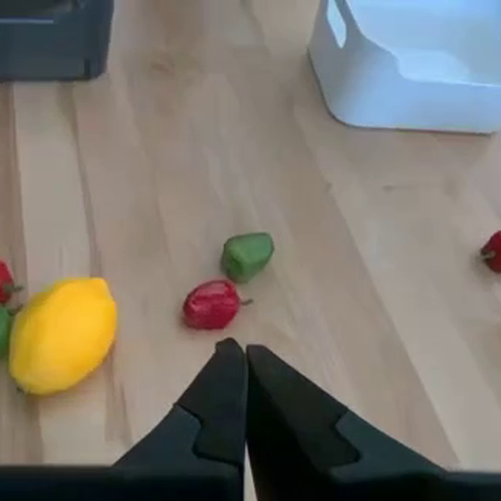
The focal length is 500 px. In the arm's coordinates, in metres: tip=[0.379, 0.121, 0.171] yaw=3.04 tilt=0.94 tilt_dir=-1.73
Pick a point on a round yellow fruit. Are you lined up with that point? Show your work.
Round yellow fruit: pixel (63, 335)
Going straight down, the gripper lands at: (193, 498)
Error right in the image ≈ -0.070 m
Error up in the image ≈ 0.067 m
Image right, in the arm's axes = (cos(yaw), sin(yaw)) = (cos(3.04), sin(3.04)) = (-0.995, 0.101)
Image up, in the arm's axes = (-sin(yaw), cos(yaw)) = (-0.101, -0.995)
Move = error right * image right + error up * image up = -0.070 * (-0.995, 0.101) + 0.067 * (-0.101, -0.995) = (0.063, -0.074) m
Target = tip + move = (0.379, 0.121) + (0.063, -0.074) = (0.442, 0.047) m
Distance to move = sqrt(0.063^2 + (-0.074)^2) = 0.097 m
Lined up (within 0.02 m)? 0.097 >= 0.02, so no
